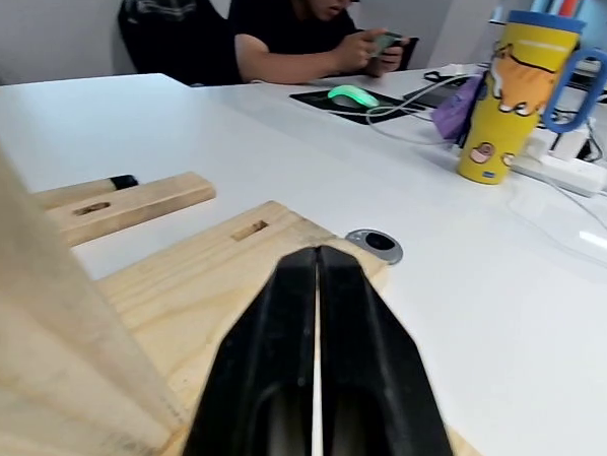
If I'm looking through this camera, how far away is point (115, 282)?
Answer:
20.6 centimetres.
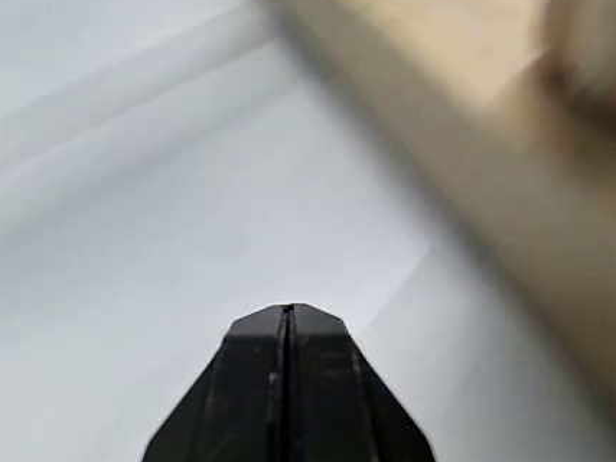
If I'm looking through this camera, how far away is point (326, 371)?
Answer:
6.6 centimetres.
